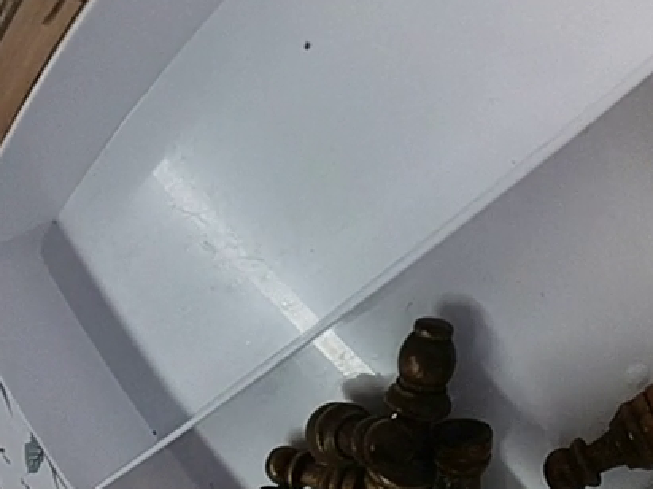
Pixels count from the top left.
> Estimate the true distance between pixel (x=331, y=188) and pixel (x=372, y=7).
4.1 centimeters
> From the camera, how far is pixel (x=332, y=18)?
11.3 centimeters
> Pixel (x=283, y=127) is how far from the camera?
12.3 centimeters
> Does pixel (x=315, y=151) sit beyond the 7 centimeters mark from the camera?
yes
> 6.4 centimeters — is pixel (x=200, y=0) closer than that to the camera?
no
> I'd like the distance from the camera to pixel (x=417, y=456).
10.9 centimeters
